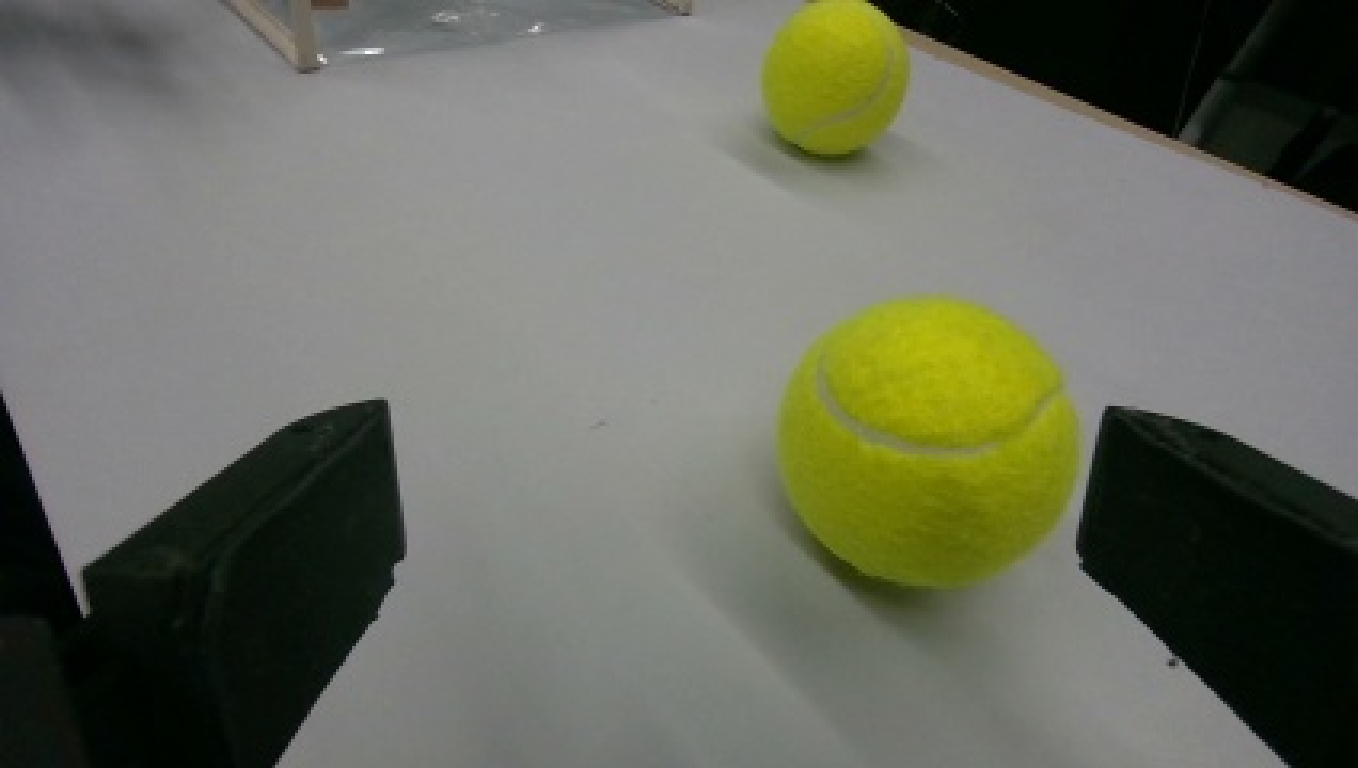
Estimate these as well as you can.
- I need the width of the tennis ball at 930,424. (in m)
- Approx. 0.060 metres.
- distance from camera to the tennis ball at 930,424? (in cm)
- Approx. 13.3 centimetres.
